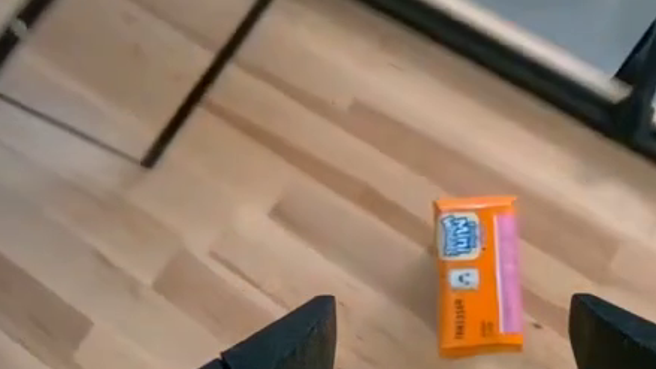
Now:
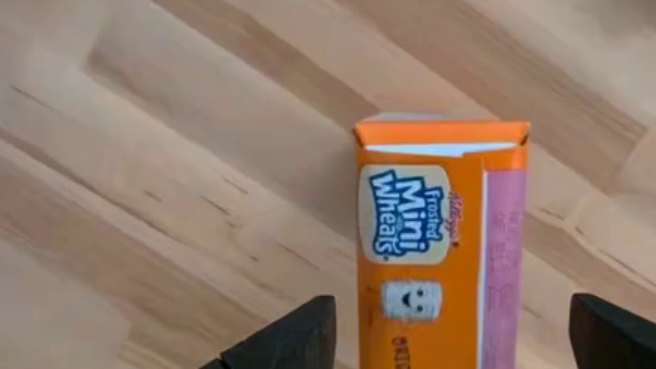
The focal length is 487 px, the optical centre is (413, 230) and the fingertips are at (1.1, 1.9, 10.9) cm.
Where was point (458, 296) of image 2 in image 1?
[486, 276]
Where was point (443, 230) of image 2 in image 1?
[477, 242]
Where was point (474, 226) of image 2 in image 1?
[491, 239]
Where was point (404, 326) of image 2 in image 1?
[460, 293]
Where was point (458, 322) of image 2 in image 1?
[488, 289]
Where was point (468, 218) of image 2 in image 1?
[488, 236]
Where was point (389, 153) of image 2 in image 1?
[451, 207]
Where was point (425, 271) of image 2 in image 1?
[469, 263]
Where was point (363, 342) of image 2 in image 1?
[439, 306]
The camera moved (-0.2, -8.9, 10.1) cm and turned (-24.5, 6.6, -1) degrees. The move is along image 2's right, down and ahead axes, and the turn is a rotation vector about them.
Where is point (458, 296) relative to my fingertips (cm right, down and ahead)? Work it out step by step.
In image 1: (486, 276)
Lens distortion: small
Without the rotation = (486, 276) rotated by (24.5, -6.6, 1) degrees = (432, 63)
Parallax in y = 63 - 296 = -233 px
Pixels from centre = 63 - 230 = -167 px
Depth = (focal length * move down - pixels from centre * move ahead) / parallax = (487 * (-8.9) - (-167) * 10.1) / (-233) = (-4334.3 - (-1686.7)) / (-233) = -2647.6 / (-233) = 11.4 cm
Right of the camera = (x - centre x) * depth / focal length = (458 - 413) * 11.4 / 487 = 1.1 cm
Down from the camera = (y - centre y) * depth / focal length = (296 - 230) * 11.4 / 487 = 1.5 cm
From the fingertips = (right, down, depth) - fingertips = (1.1, 1.5, 11.4) - (1.1, 1.9, 10.9) = (0.0, -0.4, 0.5) cm
Is that point where the fingertips would close? yes
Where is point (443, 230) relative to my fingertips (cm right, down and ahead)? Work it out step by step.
In image 1: (477, 242)
Lens distortion: small
Without the rotation = (477, 242) rotated by (24.5, -6.6, 1) degrees = (424, 24)
Parallax in y = 24 - 230 = -206 px
Pixels from centre = 24 - 230 = -206 px
Depth = (focal length * move down - pixels from centre * move ahead) / parallax = (487 * (-8.9) - (-206) * 10.1) / (-206) = (-4334.3 - (-2080.6)) / (-206) = -2253.7 / (-206) = 10.9 cm
Right of the camera = (x - centre x) * depth / focal length = (443 - 413) * 10.9 / 487 = 0.7 cm
Down from the camera = (y - centre y) * depth / focal length = (230 - 230) * 10.9 / 487 = 0.0 cm
From the fingertips = (right, down, depth) - fingertips = (0.7, 0.0, 10.9) - (1.1, 1.9, 10.9) = (-0.4, -1.9, 0.0) cm
Is that point where the fingertips would close? maybe
